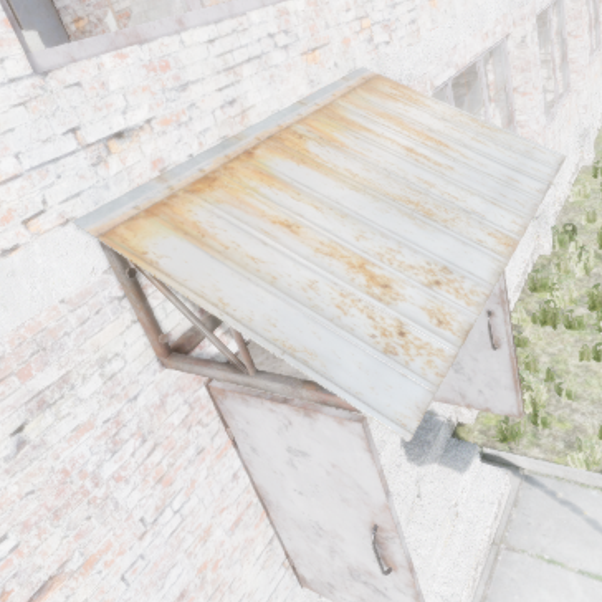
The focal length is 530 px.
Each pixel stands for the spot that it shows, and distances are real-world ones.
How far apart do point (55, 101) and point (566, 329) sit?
767 cm

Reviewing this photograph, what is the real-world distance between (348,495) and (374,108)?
9.44 feet

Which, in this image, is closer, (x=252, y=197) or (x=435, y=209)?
(x=252, y=197)

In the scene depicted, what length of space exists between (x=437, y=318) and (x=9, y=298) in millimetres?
2052

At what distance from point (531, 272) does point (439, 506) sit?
4874 mm

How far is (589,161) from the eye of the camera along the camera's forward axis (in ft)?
41.5

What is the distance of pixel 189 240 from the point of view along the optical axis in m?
2.75

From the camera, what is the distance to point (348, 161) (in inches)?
139

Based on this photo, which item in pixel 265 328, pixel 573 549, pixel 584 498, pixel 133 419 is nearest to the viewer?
pixel 265 328

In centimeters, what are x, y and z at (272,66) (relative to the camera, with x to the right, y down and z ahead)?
(-21, -172, 376)

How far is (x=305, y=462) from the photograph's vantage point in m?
3.37

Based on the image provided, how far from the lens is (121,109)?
9.36 ft

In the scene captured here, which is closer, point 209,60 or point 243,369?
point 243,369

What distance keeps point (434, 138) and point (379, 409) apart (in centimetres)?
253

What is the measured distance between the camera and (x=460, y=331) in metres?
2.63

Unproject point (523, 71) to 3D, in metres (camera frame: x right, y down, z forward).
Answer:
(3.63, -3.75, 8.28)

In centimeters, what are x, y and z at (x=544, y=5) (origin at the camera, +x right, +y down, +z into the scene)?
(456, -552, 938)

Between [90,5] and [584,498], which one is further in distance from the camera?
[90,5]

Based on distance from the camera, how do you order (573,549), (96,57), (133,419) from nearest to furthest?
(96,57) < (133,419) < (573,549)

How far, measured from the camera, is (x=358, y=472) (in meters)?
3.09

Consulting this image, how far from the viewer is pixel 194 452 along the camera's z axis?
11.4 feet

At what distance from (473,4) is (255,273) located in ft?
19.9

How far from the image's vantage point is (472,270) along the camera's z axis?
297cm
